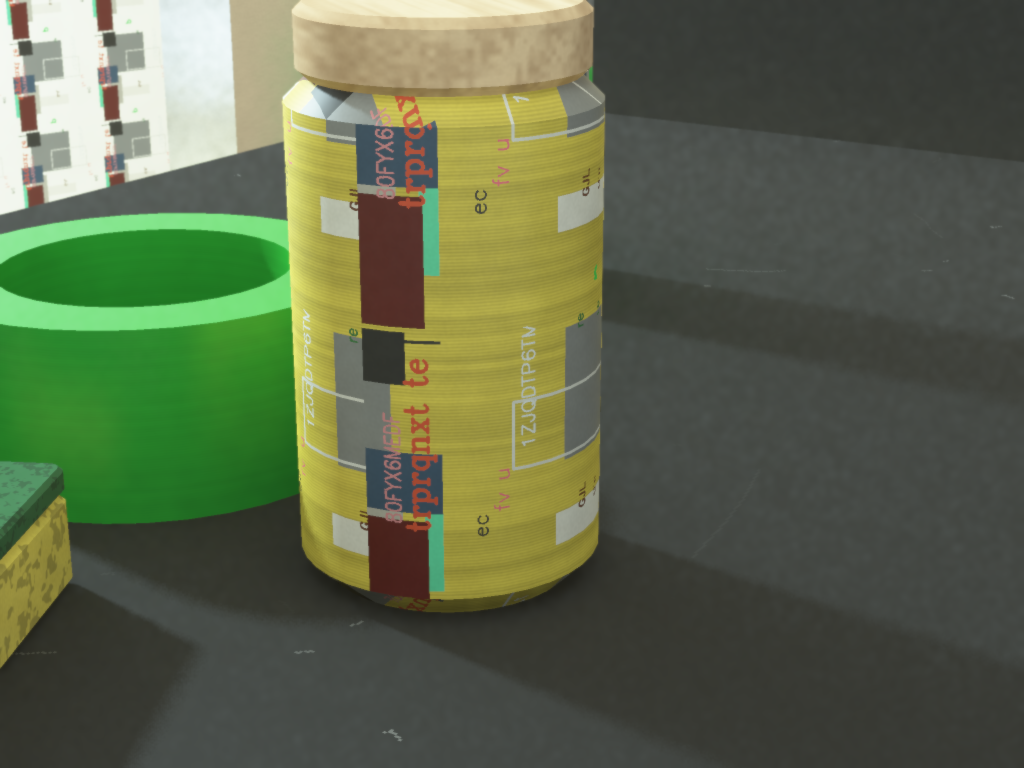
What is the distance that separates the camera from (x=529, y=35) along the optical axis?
341mm

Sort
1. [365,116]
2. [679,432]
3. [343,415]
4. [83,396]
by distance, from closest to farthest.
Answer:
[365,116]
[343,415]
[83,396]
[679,432]

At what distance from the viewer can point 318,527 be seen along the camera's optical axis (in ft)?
1.252

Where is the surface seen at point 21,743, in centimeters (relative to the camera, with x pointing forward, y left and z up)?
(32.9, 9.0, -6.6)

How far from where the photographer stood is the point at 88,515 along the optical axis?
1.388 feet

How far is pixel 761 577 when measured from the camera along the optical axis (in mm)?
395

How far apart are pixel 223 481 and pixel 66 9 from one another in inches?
127.10

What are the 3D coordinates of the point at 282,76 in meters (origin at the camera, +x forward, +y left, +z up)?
(2.343, 0.301, 0.404)

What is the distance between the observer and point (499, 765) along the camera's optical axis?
321 mm

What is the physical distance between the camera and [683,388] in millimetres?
514

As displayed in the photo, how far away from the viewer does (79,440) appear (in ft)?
1.368

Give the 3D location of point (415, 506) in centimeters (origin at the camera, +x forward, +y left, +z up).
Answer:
(36.5, 2.0, -2.5)

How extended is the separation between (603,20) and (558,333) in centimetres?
63.0

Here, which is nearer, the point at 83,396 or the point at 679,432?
the point at 83,396

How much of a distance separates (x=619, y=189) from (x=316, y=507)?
399 mm

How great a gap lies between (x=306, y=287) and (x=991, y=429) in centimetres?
21.0

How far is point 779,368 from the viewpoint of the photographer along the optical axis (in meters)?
0.531

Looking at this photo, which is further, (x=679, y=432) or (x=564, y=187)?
(x=679, y=432)

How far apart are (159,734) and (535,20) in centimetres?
15.2

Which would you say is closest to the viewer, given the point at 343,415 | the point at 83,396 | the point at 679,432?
the point at 343,415

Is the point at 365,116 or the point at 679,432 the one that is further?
the point at 679,432

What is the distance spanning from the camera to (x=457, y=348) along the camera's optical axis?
35.3 cm

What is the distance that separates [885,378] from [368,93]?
231 mm
